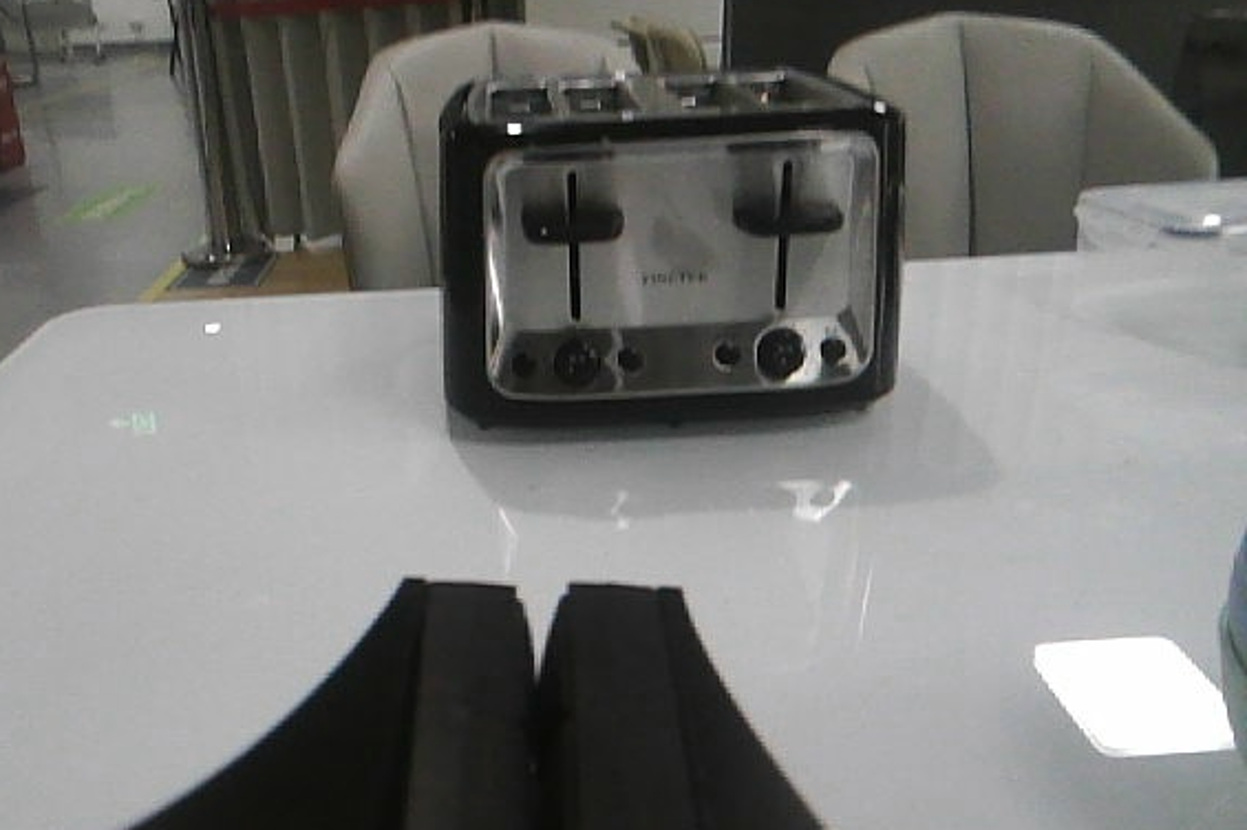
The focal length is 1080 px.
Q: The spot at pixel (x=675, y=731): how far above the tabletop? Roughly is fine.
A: Its height is 20 cm.
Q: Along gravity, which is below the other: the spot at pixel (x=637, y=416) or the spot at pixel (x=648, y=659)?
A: The spot at pixel (x=637, y=416) is lower.
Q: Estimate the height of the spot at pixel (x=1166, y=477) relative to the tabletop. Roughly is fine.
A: It's 0 cm up.
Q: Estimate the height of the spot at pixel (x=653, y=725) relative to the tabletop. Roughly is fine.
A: Its height is 20 cm.
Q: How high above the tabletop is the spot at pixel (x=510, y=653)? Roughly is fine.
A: It's 20 cm up.
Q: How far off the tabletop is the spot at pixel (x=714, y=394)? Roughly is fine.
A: It's 3 cm up.
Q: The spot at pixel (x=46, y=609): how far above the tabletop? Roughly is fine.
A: Its height is 0 cm.
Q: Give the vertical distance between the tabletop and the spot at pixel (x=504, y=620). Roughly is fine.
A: It's 20 cm up.
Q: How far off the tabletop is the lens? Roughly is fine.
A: The camera is at 26 cm.
